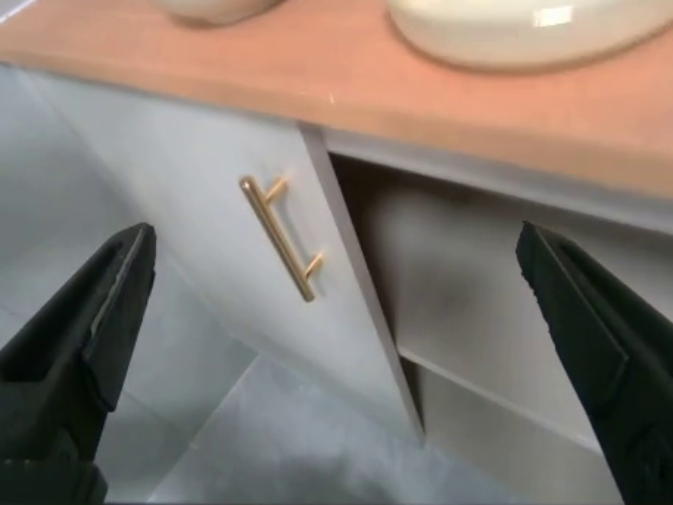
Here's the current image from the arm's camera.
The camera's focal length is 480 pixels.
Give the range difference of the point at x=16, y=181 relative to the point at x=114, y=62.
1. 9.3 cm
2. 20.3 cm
2
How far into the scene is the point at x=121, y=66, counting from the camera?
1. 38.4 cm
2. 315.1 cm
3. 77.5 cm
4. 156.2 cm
1
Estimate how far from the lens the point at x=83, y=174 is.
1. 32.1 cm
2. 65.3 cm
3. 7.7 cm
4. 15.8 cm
2
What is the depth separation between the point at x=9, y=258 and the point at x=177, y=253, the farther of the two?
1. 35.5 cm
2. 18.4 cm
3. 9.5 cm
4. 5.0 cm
2
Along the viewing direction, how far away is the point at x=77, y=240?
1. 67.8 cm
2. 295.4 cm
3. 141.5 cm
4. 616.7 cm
1
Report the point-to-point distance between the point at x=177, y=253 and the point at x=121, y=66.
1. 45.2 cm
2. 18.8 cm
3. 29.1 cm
1
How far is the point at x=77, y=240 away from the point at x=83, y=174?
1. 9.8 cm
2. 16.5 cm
1
